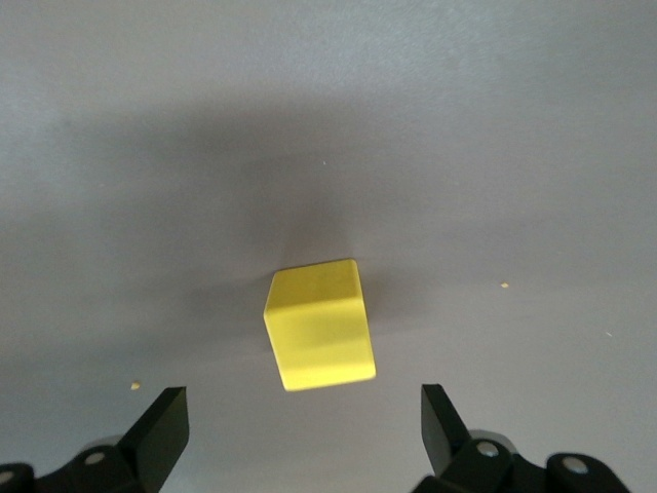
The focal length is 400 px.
From the camera, the spot at pixel (42,262) is more distant than the block at (320,326) by 35 mm.
In this photo, of the spot at pixel (449,71) and the spot at pixel (175,401), the more distant one is the spot at pixel (449,71).
Between the spot at pixel (238,390) and the spot at pixel (365,144), the one more in the foreground is the spot at pixel (365,144).
The spot at pixel (231,377) lies at roughly 261 mm from the camera.
Measured from the camera, the spot at pixel (355,100) is 197 mm away.
A straight line from the block at (320,326) to the spot at pixel (231,377) would be 101 mm long.
